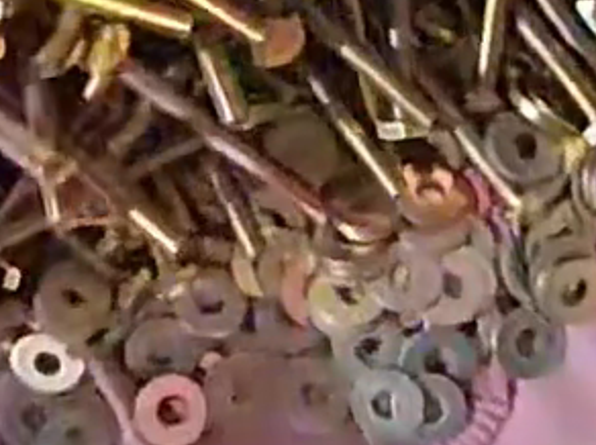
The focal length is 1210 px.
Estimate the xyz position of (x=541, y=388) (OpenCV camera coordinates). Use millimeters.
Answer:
(83, 56, 416)

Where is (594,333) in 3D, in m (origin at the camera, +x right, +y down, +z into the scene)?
(0.100, 0.037, 0.413)

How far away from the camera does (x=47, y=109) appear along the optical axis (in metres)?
0.37

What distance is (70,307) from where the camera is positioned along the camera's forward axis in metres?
0.41

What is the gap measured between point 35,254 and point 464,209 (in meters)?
0.15

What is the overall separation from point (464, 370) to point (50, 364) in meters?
0.14

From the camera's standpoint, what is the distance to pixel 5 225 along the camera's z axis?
40.5cm

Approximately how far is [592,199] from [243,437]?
0.14 metres

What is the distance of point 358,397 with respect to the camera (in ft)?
1.36

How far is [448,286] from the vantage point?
0.41 m

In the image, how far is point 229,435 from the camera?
0.42 m

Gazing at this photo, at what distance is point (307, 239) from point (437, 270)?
45mm

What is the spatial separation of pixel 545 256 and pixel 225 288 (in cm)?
10.9

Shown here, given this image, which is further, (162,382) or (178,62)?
(162,382)

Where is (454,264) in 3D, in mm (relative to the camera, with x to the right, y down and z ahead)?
(53, 14, 409)

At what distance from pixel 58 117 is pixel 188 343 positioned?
3.89 inches

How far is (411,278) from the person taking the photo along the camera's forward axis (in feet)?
1.34

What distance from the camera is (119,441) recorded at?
0.42 m

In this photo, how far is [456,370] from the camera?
41.0 centimetres

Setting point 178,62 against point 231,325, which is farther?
point 231,325
